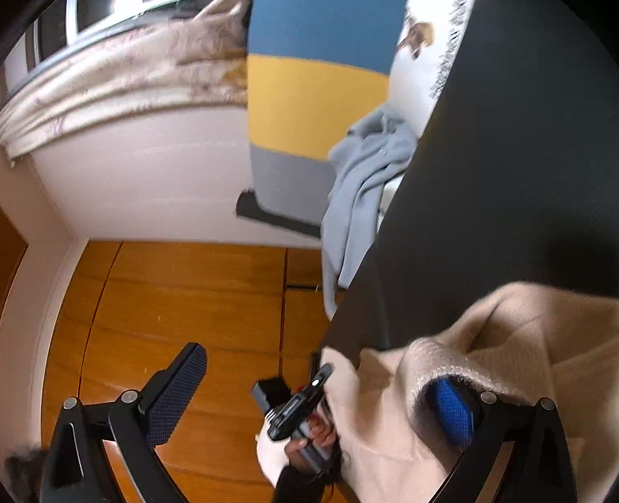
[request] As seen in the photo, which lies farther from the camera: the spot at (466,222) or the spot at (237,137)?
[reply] The spot at (237,137)
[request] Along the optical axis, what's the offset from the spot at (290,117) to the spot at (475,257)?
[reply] Around -60.5 cm
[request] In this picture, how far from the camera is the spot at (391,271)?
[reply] Around 34.5 cm
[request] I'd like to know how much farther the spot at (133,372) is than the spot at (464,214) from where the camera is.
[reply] Around 85.3 cm
